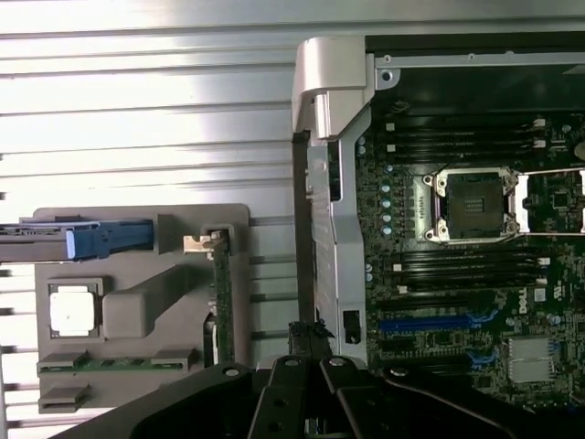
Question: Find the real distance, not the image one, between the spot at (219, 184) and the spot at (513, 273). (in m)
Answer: approximately 0.311 meters

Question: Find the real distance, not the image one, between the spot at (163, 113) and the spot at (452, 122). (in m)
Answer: approximately 0.290 meters

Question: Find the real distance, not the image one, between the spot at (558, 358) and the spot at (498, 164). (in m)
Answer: approximately 0.211 meters

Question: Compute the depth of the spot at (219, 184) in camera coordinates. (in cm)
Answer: approximately 36.9 centimeters

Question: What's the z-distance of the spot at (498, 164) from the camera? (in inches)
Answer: approximately 14.0 inches

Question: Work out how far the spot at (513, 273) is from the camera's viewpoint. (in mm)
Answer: approximately 359 millimeters

